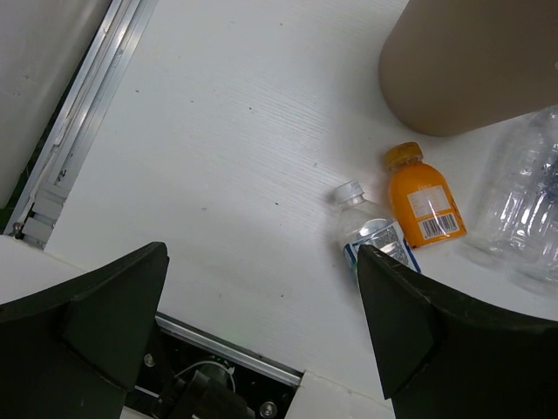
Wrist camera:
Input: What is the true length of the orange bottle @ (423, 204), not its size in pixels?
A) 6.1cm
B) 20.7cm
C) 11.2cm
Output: C
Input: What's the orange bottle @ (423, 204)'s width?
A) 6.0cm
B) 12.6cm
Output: A
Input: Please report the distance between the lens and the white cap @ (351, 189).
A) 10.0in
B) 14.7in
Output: B
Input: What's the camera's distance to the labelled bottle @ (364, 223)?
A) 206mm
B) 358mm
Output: B
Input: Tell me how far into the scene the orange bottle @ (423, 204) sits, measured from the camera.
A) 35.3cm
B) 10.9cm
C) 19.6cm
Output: A
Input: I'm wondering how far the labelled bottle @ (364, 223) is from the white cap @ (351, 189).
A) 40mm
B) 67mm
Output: A
